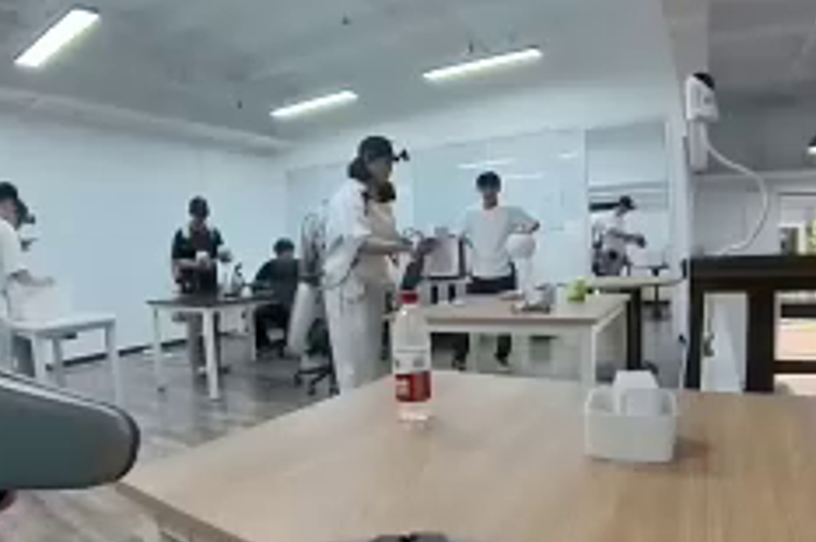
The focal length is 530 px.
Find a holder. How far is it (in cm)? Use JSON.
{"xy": [628, 428], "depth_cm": 66.6}
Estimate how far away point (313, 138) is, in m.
6.520
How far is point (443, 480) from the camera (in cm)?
65.3
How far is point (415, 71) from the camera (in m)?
5.918
